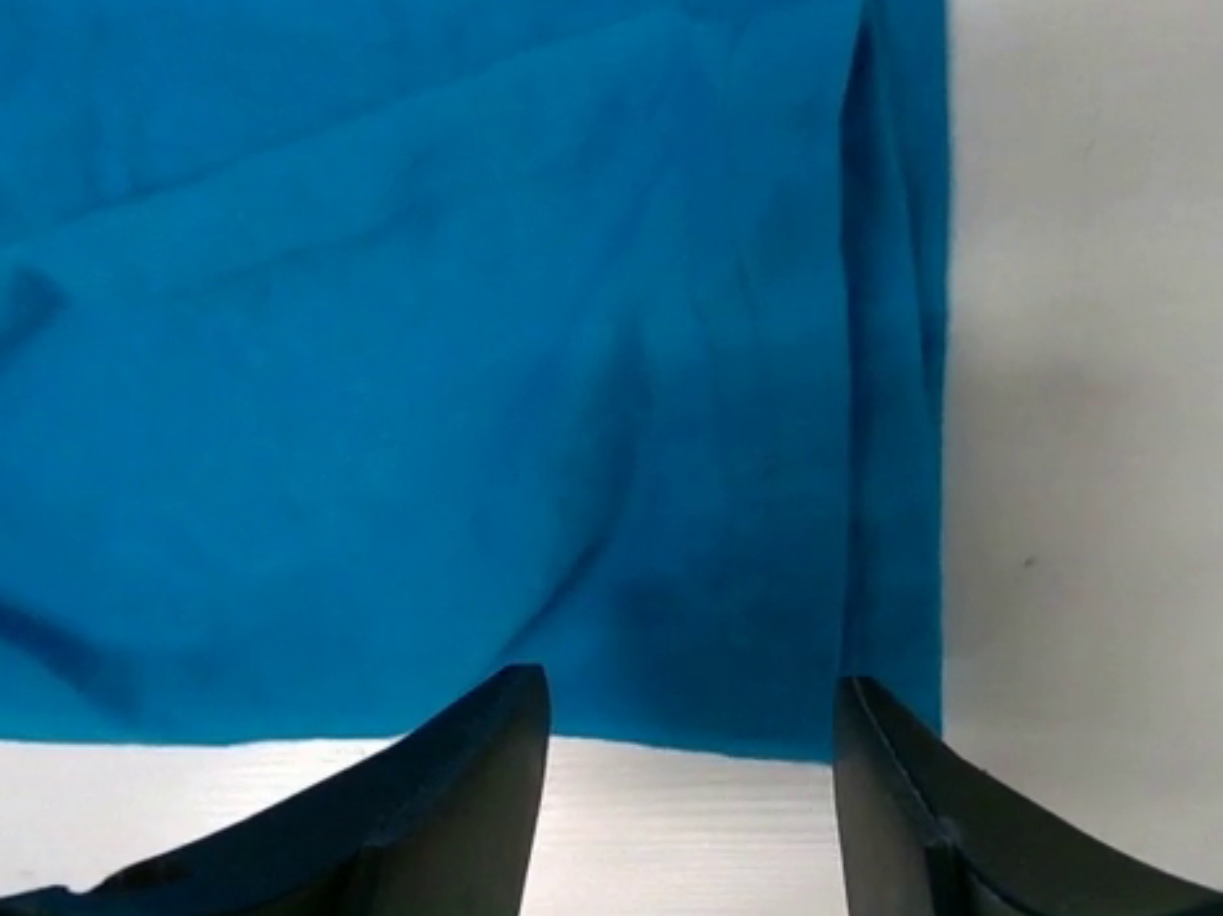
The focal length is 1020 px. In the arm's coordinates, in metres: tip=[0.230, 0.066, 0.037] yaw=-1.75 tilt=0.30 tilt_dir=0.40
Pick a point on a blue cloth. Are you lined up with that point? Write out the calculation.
Blue cloth: pixel (396, 323)
Where the gripper would land: (724, 577)
Gap right in the picture: about -0.051 m
Gap up in the picture: about 0.042 m
Picture right, in the arm's axes = (cos(yaw), sin(yaw)) = (cos(-1.75), sin(-1.75)) = (-0.178, -0.984)
Picture up, in the arm's axes = (-sin(yaw), cos(yaw)) = (0.984, -0.178)
Move = gap right * picture right + gap up * picture up = -0.051 * (-0.178, -0.984) + 0.042 * (0.984, -0.178) = (0.050, 0.043) m
Goal = tip + move = (0.230, 0.066) + (0.050, 0.043) = (0.280, 0.109) m
Distance to move = sqrt(0.050^2 + 0.043^2) = 0.066 m
Lined up (within 0.02 m)? 0.066 >= 0.02, so no
